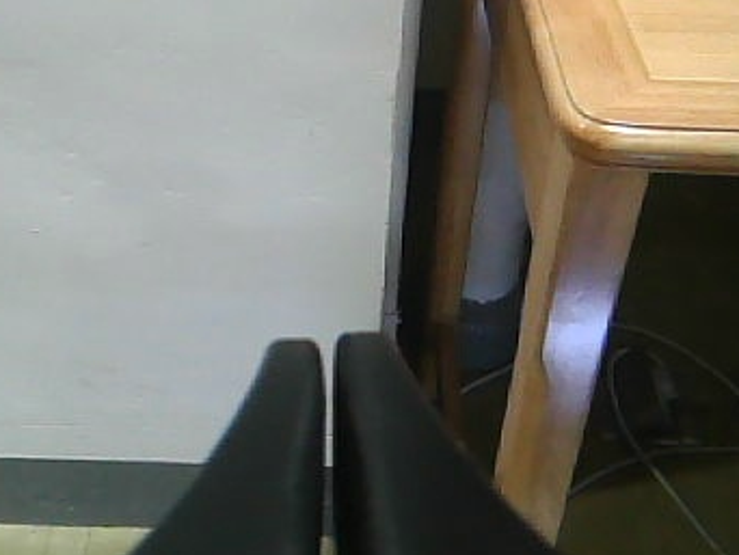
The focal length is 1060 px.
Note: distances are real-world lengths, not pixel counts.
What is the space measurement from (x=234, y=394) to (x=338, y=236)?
225mm

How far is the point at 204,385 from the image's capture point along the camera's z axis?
3.435ft

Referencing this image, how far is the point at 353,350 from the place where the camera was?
116 millimetres

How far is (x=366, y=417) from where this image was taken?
99 mm

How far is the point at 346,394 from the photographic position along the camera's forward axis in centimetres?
10.4

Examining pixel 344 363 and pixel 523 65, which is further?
pixel 523 65

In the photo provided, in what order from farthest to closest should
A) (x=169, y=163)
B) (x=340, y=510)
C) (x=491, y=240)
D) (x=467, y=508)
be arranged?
(x=491, y=240)
(x=169, y=163)
(x=340, y=510)
(x=467, y=508)

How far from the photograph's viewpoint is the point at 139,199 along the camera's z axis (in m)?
0.891

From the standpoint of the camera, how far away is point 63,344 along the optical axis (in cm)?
100.8

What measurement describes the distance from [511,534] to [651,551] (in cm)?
123.1

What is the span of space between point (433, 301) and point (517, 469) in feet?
1.933

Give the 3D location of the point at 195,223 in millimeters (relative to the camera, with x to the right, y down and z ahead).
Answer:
(-148, -45, 908)

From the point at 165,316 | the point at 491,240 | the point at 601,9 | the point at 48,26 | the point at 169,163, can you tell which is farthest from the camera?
the point at 491,240

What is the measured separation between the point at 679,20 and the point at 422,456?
52.0 cm

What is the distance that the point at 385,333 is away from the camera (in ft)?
3.365

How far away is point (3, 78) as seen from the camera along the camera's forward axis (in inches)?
31.91

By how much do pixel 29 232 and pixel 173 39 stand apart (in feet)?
0.784

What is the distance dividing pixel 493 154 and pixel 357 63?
0.387 m

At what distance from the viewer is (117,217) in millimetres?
904

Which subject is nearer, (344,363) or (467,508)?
(467,508)

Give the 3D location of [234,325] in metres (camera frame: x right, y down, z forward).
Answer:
(-0.124, 0.043, 0.991)

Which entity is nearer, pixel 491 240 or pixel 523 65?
pixel 523 65

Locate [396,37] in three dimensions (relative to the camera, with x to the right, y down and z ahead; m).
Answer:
(0.021, -0.178, 0.785)
